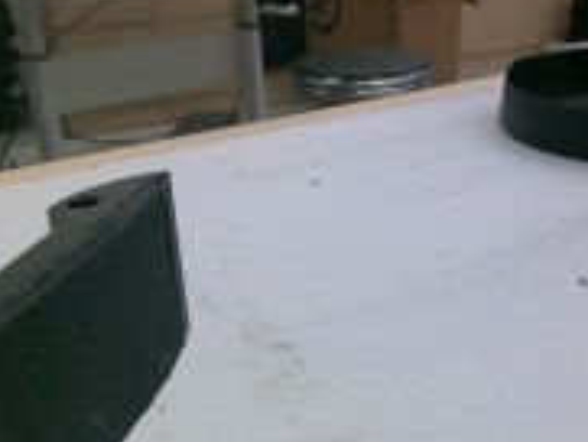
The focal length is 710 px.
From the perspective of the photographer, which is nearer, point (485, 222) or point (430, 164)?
point (485, 222)

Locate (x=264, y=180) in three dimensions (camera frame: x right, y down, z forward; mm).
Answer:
(-13, -22, 378)

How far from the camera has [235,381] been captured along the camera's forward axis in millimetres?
226

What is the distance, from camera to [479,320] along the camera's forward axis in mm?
242

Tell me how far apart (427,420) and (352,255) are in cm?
10.4

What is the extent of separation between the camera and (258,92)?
2071 millimetres

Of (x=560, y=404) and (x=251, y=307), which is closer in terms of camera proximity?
(x=560, y=404)

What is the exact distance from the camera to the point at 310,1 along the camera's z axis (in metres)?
2.493

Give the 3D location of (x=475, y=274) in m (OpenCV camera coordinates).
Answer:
(0.071, 0.021, 0.271)

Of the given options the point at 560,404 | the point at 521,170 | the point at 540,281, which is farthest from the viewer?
the point at 521,170

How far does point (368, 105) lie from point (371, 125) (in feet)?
0.152

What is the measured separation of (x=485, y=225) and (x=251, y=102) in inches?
71.26

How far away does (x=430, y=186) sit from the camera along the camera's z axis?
0.354 m

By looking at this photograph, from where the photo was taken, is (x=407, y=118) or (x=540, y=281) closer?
(x=540, y=281)

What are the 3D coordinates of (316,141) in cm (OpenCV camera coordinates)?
(1.5, -4.8, 42.8)

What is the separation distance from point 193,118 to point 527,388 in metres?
2.243

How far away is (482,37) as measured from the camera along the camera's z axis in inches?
115.45

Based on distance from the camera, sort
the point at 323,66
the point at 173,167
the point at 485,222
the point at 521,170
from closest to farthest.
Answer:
the point at 485,222, the point at 521,170, the point at 173,167, the point at 323,66

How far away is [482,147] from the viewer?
403mm

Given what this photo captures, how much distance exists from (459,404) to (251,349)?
7.1 cm

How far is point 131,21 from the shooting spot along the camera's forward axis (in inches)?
85.25

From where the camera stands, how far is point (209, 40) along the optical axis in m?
2.032

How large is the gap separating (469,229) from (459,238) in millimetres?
11
